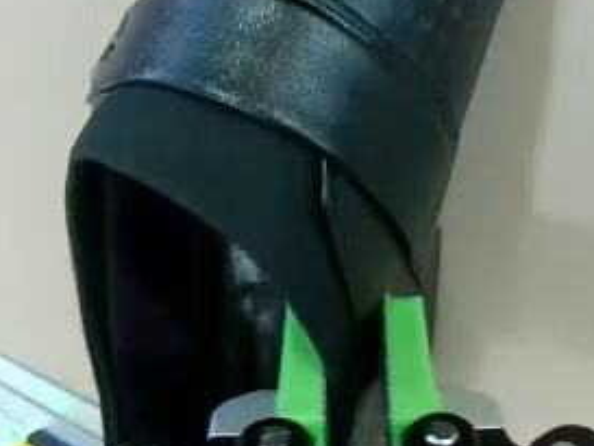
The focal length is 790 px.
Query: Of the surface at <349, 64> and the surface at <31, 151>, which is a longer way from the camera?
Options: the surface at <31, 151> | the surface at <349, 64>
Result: the surface at <31, 151>
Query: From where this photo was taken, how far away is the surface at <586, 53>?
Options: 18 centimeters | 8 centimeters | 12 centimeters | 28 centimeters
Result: 18 centimeters
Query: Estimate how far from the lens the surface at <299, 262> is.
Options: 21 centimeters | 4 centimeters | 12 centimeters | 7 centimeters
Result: 12 centimeters
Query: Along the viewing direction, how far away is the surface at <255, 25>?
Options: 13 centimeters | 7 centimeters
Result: 13 centimeters
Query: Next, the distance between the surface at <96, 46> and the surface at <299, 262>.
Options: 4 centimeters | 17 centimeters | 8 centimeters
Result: 17 centimeters
